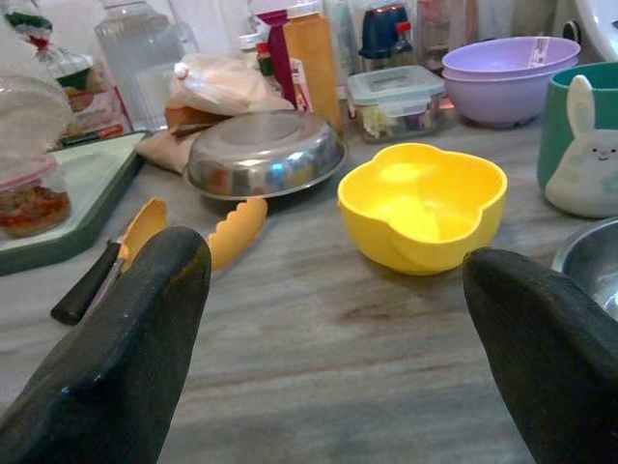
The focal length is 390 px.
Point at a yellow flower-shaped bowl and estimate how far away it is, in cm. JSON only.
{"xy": [421, 204], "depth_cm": 30.4}
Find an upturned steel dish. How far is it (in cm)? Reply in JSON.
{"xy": [266, 155], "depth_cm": 36.4}
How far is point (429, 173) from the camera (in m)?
0.30
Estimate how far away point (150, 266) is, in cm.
7.7
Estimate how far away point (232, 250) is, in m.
0.29
